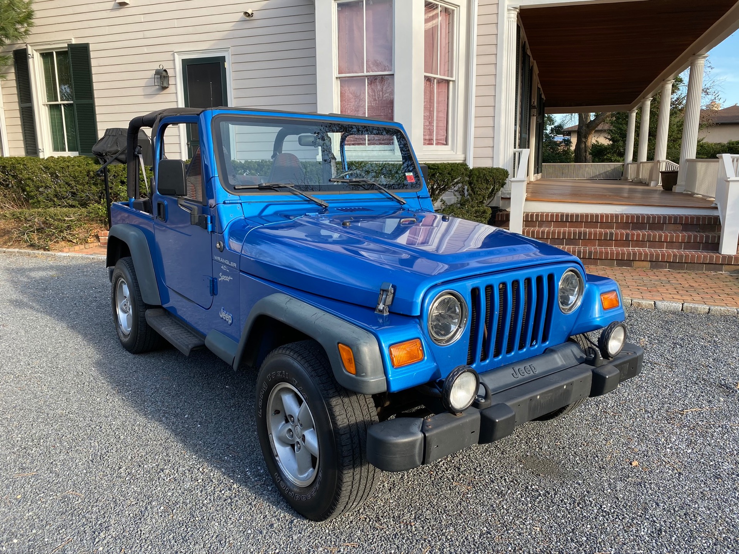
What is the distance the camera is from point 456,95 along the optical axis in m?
8.72

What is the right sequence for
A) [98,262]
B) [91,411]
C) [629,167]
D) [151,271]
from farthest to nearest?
1. [629,167]
2. [98,262]
3. [151,271]
4. [91,411]

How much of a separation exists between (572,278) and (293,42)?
824cm

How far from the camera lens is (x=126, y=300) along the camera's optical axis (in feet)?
14.7

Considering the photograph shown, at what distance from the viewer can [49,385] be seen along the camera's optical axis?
3.79 metres

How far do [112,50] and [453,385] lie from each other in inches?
443

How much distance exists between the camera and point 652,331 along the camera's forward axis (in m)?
4.97

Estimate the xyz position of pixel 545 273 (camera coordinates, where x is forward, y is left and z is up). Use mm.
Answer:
(2520, -822, 15)

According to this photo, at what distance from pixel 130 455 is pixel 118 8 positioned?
1035cm

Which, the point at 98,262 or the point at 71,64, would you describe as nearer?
the point at 98,262

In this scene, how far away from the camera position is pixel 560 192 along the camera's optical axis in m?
11.1

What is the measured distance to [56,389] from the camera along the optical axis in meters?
3.72

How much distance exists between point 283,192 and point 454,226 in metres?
1.03

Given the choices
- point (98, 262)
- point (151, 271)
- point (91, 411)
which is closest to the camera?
point (91, 411)

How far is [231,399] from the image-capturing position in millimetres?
3537

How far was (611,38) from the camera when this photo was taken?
10.8 meters

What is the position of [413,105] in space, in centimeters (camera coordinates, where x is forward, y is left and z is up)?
(815, -66, 259)

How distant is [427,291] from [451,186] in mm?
6086

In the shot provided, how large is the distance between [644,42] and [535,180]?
5.70 metres

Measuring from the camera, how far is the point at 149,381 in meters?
3.84

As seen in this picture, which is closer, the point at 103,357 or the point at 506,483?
the point at 506,483

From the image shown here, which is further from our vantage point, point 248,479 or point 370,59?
point 370,59

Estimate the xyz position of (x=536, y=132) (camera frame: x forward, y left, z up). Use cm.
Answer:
(1634, -506, 437)
